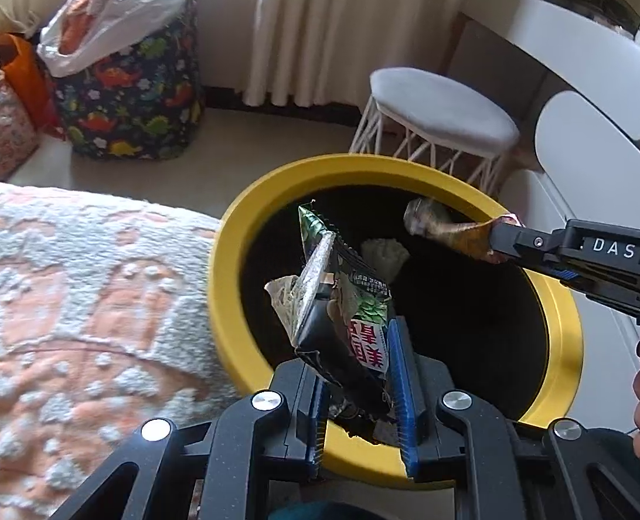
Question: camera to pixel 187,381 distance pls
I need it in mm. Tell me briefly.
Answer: It's 192 millimeters away.

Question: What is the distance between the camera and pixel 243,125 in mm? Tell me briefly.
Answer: I'd say 1265 millimeters.

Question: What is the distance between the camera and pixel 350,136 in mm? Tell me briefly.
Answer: That's 1327 millimeters.

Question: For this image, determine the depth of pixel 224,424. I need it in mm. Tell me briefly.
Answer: Approximately 72 millimeters.

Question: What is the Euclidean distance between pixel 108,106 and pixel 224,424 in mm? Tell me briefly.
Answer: About 1096 millimeters apart.

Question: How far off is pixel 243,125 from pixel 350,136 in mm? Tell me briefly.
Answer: They're about 409 millimeters apart.

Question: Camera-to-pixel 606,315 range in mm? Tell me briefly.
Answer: Around 401 millimeters.

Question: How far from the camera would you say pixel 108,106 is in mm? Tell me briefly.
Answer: Looks like 853 millimeters.

